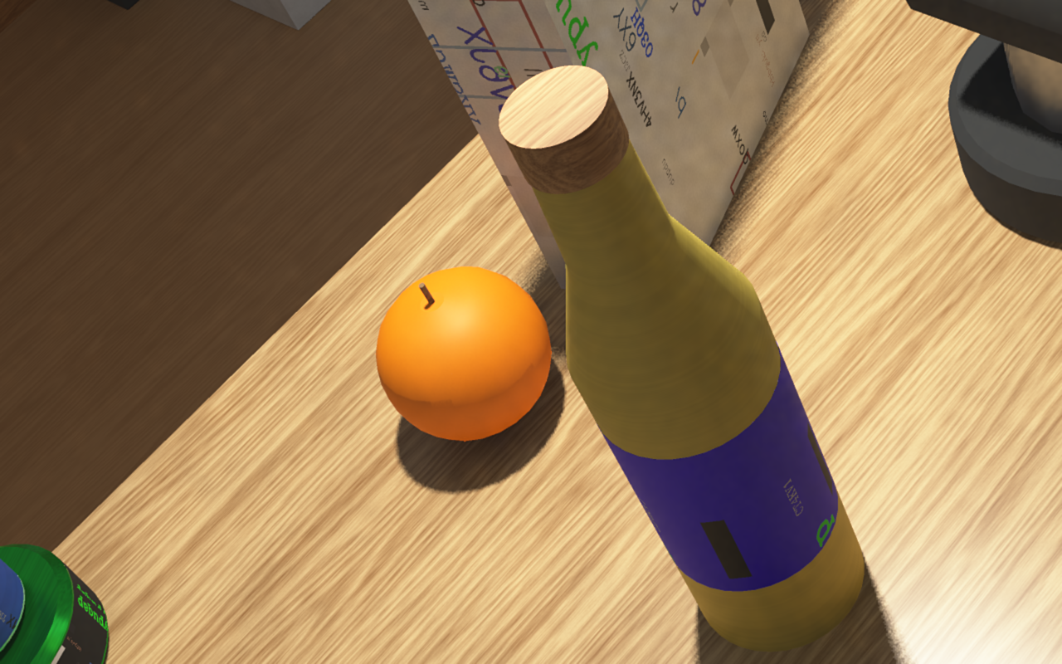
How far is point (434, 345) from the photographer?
652 millimetres

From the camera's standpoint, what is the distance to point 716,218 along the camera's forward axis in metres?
0.719

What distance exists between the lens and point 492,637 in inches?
24.84

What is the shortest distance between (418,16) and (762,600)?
0.242 m

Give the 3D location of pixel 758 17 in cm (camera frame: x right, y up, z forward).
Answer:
(9.7, 13.4, 73.2)

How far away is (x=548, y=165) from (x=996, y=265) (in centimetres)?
28.0

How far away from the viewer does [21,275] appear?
2534 millimetres

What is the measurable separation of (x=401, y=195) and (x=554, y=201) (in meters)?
1.899

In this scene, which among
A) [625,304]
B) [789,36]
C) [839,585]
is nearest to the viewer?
[625,304]

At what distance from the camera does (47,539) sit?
2.156 meters

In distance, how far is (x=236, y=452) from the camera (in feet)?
2.432

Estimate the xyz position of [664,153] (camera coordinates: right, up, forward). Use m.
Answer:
(0.053, 0.070, 0.674)

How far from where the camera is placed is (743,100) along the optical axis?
729mm

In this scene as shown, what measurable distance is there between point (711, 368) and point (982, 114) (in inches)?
9.26

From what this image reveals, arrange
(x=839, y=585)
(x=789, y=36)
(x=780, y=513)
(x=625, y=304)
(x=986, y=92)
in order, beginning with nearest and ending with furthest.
(x=625, y=304) < (x=780, y=513) < (x=839, y=585) < (x=986, y=92) < (x=789, y=36)

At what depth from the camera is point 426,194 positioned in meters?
0.806

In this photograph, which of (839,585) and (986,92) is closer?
(839,585)

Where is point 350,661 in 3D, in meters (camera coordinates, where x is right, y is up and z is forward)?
(-0.068, -0.124, 0.648)

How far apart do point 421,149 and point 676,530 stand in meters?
1.880

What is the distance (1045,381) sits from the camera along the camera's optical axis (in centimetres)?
61.5

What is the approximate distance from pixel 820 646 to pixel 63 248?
2126 millimetres

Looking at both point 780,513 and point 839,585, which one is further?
point 839,585
